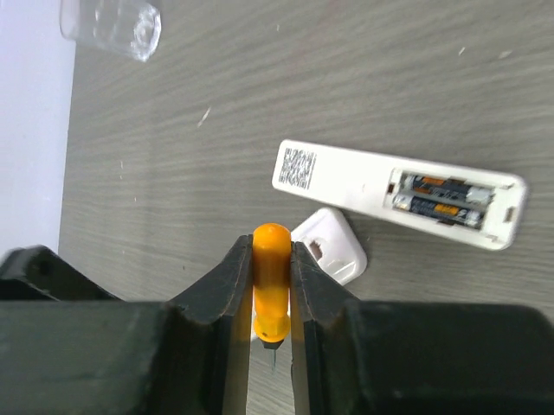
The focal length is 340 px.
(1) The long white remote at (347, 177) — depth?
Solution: 8.1 inches
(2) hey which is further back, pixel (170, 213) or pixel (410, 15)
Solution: pixel (170, 213)
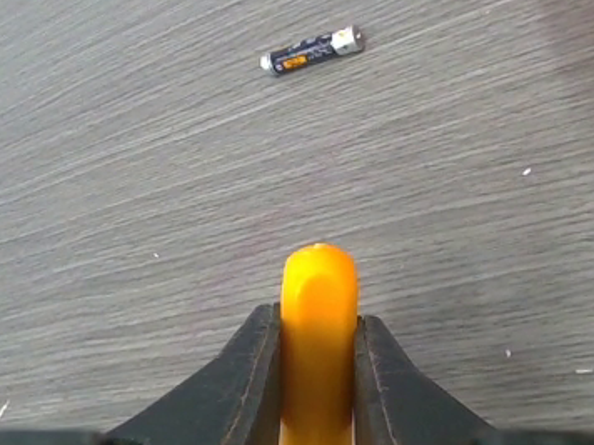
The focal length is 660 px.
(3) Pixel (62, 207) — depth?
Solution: 12.7 inches
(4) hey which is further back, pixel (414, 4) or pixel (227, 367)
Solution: pixel (414, 4)
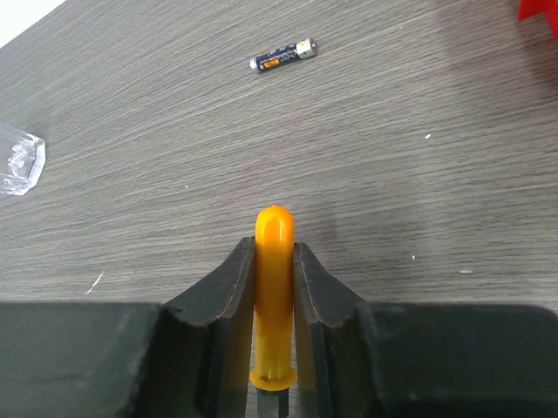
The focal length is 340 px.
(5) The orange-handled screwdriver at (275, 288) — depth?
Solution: 5.1 inches
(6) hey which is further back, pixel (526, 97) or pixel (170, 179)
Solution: pixel (170, 179)
